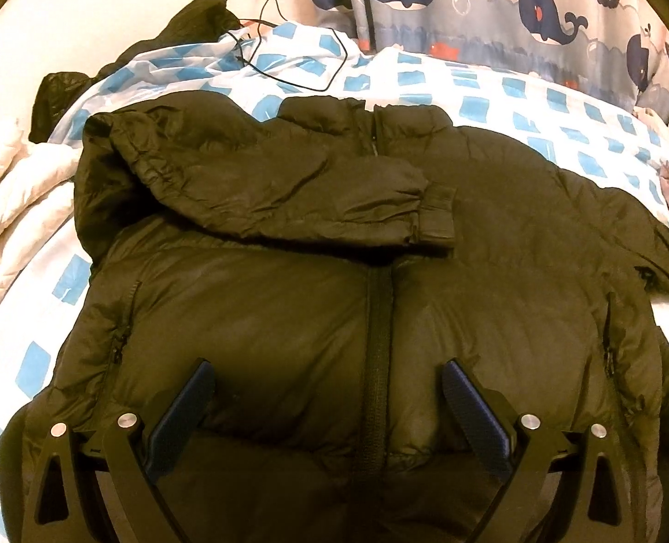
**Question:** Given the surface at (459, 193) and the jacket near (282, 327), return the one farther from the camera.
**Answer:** Probably the surface at (459, 193).

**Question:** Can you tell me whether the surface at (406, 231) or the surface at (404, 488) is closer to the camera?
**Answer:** the surface at (404, 488)

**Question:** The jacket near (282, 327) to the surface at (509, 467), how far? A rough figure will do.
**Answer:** Close to 11 cm.

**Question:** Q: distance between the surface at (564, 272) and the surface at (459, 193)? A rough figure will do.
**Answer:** It's about 12 cm.

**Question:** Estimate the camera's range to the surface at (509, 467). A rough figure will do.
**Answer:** I'd estimate 6 cm.

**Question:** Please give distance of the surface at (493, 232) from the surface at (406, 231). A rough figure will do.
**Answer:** Estimated: 8 cm.

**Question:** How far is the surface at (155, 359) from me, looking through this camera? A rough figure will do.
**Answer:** Close to 12 cm.

